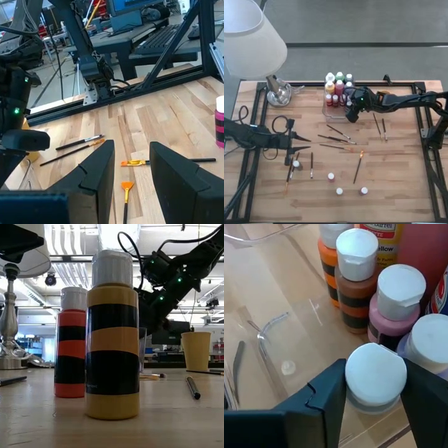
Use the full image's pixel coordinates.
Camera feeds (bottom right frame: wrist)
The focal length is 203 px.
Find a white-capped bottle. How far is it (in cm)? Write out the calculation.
Pixel: (376, 375)
Endpoints: (346, 360), (401, 390)
Span in the image = √((401 − 346)² + (390 − 360)²) = 63 px
Real span ≈ 2.6 cm
Distance from the camera = focal length × real span / span in the image = 203 × 2.6 / 63 = 8.4 cm
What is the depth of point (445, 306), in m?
0.103
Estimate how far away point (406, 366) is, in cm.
9.4
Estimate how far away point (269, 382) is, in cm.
19.1
